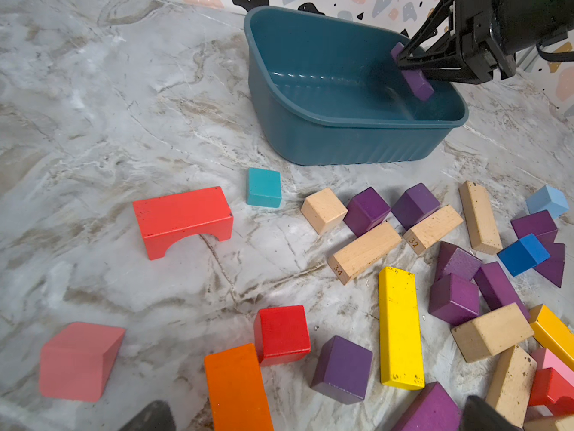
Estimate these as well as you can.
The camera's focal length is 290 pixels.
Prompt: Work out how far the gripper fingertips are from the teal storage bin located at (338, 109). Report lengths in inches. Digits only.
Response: 12.9

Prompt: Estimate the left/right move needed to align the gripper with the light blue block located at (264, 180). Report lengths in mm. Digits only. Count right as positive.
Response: -47

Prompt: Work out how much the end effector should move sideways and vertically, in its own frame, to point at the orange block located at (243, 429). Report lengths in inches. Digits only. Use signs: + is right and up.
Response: [-1.5, -2.4]

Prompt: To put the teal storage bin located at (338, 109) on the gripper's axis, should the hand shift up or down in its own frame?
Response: up

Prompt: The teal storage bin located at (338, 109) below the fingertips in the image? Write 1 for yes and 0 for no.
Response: 0

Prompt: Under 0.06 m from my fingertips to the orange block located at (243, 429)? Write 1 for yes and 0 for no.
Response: 0

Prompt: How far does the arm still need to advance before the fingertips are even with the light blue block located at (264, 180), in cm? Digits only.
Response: 18.3

